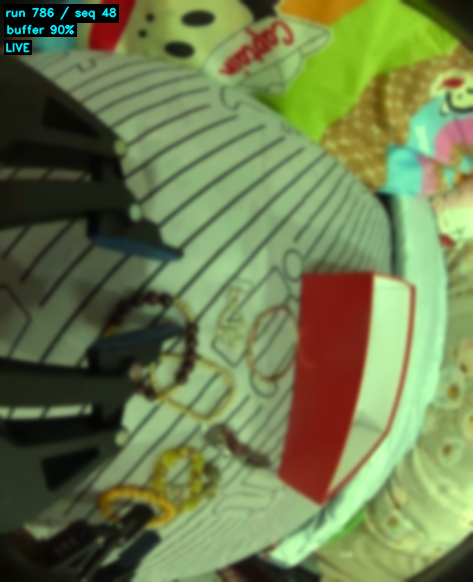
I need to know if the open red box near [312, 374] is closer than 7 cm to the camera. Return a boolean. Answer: False
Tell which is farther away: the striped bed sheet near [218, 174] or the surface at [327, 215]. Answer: The surface at [327, 215] lies farther out.
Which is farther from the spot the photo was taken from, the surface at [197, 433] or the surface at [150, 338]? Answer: That would be the surface at [197, 433].
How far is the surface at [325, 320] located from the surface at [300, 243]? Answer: Roughly 6.7 cm in a straight line.
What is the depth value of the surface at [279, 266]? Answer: Around 17.0 cm.
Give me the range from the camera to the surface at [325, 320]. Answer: It's 16.3 cm away.
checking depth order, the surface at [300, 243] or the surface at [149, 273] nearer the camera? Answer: The surface at [149, 273] is nearer.
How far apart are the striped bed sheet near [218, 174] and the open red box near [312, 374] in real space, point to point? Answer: Approximately 17.0 cm.
